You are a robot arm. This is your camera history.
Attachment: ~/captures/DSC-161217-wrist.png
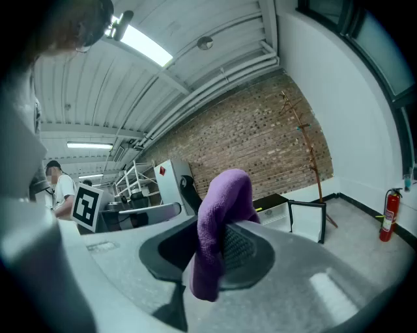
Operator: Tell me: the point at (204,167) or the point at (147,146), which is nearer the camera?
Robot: point at (204,167)
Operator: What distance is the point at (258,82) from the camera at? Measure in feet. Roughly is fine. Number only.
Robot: 4
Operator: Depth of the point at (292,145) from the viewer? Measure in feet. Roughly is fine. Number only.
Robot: 4
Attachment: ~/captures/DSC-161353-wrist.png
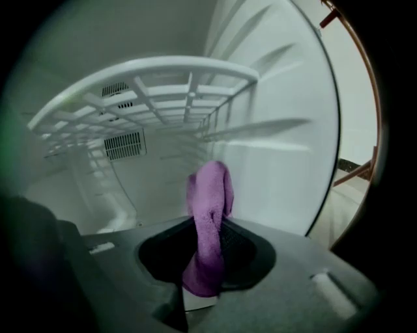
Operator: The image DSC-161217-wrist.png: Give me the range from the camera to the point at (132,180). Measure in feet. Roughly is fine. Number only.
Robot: 10
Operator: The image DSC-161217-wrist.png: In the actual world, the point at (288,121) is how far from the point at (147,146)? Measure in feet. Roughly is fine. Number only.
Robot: 12
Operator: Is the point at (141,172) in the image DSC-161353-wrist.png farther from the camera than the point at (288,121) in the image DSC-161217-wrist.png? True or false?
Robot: False.
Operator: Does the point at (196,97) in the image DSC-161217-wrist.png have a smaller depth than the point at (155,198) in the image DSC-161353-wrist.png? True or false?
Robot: False.
